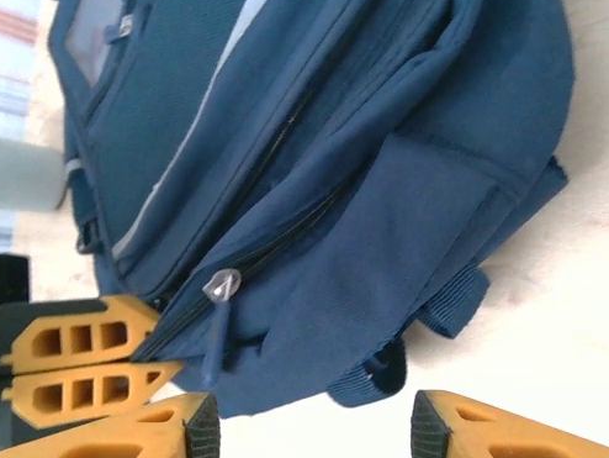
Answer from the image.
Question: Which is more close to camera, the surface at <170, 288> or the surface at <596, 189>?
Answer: The surface at <596, 189>

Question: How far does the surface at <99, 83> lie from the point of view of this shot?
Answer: 38 centimeters

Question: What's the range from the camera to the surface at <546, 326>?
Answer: 19 centimeters

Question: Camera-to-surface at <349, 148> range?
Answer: 16 centimeters

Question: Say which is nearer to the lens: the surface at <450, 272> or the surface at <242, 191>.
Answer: The surface at <450, 272>

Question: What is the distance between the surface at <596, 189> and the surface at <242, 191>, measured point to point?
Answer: 14 centimeters

